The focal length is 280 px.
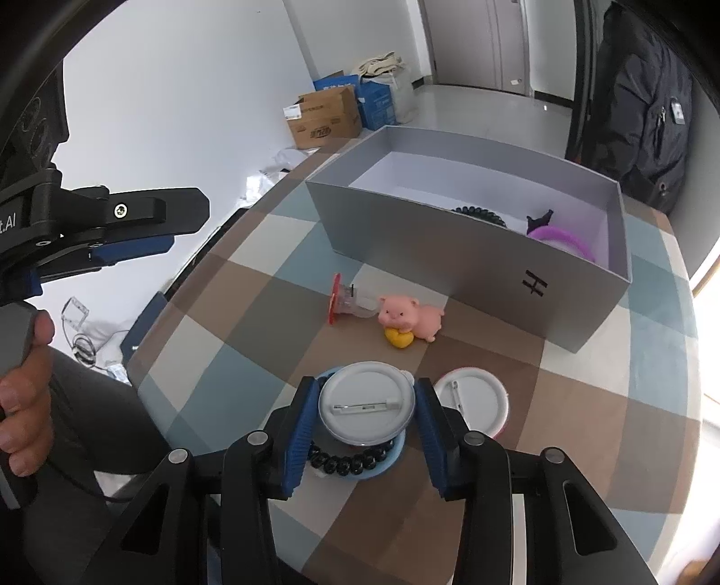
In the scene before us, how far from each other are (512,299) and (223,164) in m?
1.085

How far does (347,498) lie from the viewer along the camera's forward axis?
4.42 inches

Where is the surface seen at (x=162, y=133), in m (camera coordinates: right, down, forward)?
(-0.673, -0.588, 0.577)

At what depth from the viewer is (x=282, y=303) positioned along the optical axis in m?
0.188

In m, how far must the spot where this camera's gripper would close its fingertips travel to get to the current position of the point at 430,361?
0.038

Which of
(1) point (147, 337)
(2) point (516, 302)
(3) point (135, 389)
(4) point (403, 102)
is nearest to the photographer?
(2) point (516, 302)

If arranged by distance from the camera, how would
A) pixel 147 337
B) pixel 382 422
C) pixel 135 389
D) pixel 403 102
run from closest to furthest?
pixel 382 422, pixel 135 389, pixel 147 337, pixel 403 102

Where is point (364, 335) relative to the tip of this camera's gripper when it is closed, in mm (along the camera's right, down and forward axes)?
(-3, -23, 32)

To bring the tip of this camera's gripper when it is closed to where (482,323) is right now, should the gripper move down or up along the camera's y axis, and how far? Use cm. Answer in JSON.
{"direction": "up", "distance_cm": 3.0}

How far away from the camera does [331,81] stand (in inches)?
37.13

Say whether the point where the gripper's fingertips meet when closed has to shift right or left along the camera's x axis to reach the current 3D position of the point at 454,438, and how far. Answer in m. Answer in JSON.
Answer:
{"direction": "right", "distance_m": 0.026}

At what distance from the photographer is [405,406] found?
0.357ft

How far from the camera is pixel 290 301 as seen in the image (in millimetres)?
187

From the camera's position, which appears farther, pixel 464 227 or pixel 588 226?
pixel 588 226

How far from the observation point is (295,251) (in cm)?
21.6

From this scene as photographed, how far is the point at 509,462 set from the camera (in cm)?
6.2

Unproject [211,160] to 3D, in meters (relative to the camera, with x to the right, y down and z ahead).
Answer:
(-0.572, -0.556, 0.786)

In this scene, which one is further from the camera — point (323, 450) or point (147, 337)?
point (147, 337)

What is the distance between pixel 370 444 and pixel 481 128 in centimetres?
158.2

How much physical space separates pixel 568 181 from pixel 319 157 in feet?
0.924

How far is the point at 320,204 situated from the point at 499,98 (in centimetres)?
221.8

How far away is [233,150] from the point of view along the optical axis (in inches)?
33.06

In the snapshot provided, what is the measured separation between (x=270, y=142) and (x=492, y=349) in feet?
3.924

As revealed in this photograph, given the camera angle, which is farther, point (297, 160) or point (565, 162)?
point (297, 160)

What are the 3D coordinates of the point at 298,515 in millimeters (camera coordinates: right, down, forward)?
(-35, 102, 110)

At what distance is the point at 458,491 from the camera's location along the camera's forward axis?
62 mm

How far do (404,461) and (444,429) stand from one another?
49mm
